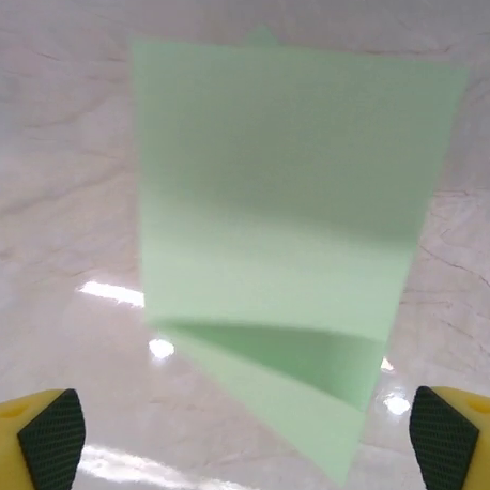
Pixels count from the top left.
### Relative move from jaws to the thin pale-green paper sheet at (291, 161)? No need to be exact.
19 millimetres right, 30 millimetres up, 102 millimetres forward

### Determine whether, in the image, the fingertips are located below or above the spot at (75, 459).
above

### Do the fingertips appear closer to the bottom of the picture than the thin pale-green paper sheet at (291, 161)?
yes

